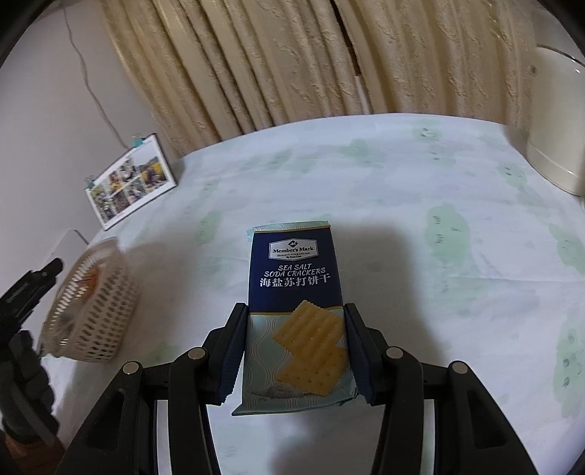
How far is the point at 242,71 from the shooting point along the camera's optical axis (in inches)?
26.43

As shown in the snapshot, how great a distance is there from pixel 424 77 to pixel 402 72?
0.477 feet

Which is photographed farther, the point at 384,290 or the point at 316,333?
the point at 384,290

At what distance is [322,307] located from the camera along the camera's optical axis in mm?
112

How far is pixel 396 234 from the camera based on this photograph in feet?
0.60

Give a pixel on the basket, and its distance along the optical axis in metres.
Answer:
(104, 322), 0.166 metres

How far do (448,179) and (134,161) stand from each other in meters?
0.61

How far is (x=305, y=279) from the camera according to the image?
0.13 m

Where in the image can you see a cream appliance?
[555, 125]

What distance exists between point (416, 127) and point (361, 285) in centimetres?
29.0

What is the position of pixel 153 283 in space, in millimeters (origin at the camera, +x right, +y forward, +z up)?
(-174, 249, -55)

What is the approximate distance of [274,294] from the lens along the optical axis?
12.0 cm

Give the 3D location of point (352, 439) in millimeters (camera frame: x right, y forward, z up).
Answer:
(33, 88, -111)

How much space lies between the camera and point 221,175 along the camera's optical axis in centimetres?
40.8

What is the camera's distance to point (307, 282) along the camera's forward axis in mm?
124

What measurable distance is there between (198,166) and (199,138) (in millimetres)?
645

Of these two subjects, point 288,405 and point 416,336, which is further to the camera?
point 416,336

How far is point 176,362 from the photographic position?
0.221 feet
